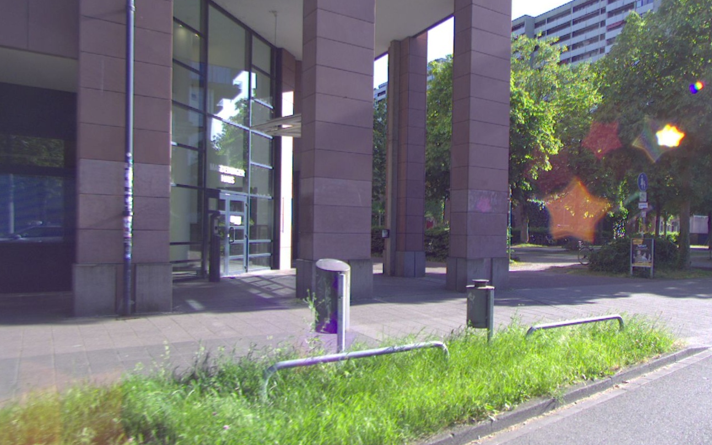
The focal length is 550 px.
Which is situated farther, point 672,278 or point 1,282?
point 672,278

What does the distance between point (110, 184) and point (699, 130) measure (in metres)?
18.8

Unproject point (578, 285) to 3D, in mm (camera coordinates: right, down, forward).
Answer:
(5675, 1543, 13427)

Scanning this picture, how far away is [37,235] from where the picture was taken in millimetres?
10876

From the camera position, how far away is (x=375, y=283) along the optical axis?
42.9ft

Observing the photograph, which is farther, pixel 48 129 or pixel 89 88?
pixel 48 129

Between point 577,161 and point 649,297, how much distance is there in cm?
2140

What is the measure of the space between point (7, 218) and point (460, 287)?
8.96 m

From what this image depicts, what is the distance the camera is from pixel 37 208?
35.7 feet

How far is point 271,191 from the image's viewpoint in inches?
687

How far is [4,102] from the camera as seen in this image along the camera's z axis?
10.6 m

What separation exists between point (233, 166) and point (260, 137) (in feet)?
9.26

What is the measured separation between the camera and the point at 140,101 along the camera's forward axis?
8.86 meters

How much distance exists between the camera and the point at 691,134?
17844mm

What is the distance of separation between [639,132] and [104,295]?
1539cm

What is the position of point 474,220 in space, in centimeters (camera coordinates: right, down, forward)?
(268, -5, 1214)

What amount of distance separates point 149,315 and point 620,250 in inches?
635

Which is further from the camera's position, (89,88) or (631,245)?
(631,245)

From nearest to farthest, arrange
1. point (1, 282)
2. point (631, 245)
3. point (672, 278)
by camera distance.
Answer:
point (1, 282)
point (672, 278)
point (631, 245)

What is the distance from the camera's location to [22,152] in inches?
505

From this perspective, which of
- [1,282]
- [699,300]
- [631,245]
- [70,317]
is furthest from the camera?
[631,245]

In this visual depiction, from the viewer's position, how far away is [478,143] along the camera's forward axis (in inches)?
479

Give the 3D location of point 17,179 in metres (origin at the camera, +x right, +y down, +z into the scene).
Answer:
(-6.17, -0.75, 10.76)
